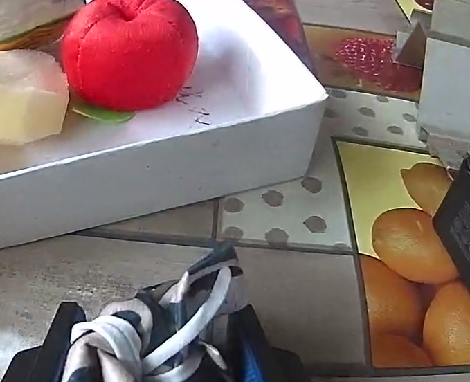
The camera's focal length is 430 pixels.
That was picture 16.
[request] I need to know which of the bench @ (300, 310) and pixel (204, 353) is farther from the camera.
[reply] The bench @ (300, 310).
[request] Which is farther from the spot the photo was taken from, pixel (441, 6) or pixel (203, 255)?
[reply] Pixel (441, 6).
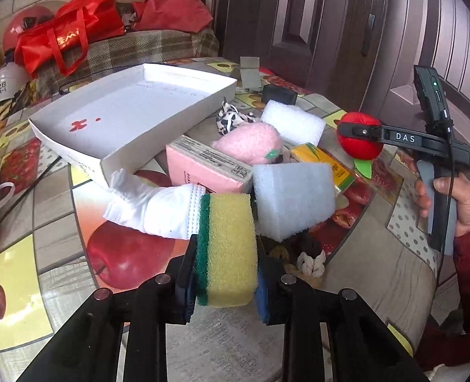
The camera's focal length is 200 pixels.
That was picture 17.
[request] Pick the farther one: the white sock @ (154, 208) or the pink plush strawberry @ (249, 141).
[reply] The pink plush strawberry.
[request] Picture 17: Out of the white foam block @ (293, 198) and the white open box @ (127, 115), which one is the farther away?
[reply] The white open box.
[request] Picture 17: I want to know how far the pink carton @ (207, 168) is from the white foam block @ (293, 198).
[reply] 2.5 inches.
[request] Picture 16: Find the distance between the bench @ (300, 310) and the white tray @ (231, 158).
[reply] 2.4 inches.
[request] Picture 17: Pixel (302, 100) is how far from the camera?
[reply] 16.8 inches.
